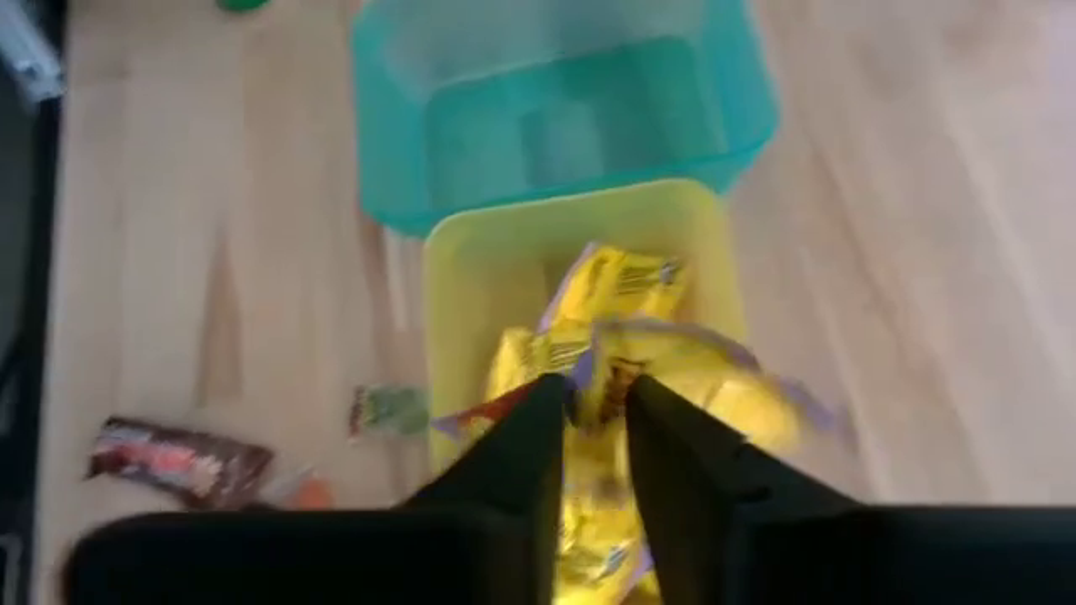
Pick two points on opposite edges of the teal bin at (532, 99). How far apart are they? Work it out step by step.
Physical span ≈ 19.3 cm
Edge pixels: (358, 118), (775, 118)
Span in the image = 775 - 358 = 417 px
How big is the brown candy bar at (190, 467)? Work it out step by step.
Physical span ≈ 9.2 cm
Edge pixels: (94, 444), (259, 485)
Span in the image = √((259 - 94)² + (485 - 444)²) = 170 px
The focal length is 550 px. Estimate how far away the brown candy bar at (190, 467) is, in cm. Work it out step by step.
Distance from the camera = focal length × physical span / span in the image = 550 × 9.2 / 170 = 29.8 cm
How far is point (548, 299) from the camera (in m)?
0.281
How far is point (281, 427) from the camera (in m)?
0.300
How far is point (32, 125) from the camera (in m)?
0.384
